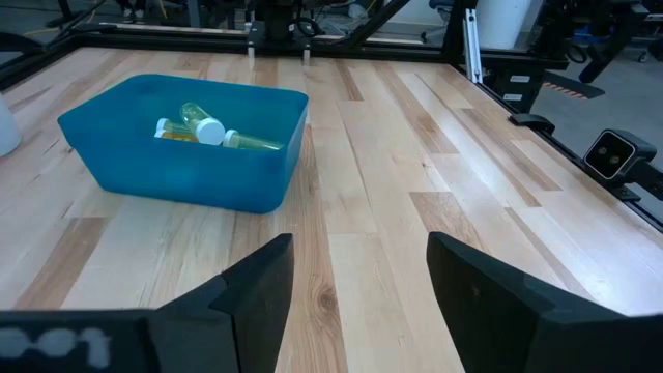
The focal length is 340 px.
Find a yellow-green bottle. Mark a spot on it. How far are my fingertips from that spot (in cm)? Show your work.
Where the fingertips would meet: pixel (365, 248), depth ≈ 11.0 cm
Yellow-green bottle: pixel (203, 124), depth ≈ 30.6 cm
Ahead = object depth - fingertip depth = 30.6 - 11.0 = 19.6 cm
Right of the fingertips ≈ -13.0 cm
Down from the fingertips ≈ -7.9 cm
Total distance = √(ahead² + right² + down²) = √(19.6² + (-13.0)² + (-7.9)²) = 24.8 cm
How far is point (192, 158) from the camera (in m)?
0.26
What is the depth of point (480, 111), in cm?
53.1
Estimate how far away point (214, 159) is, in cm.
25.7
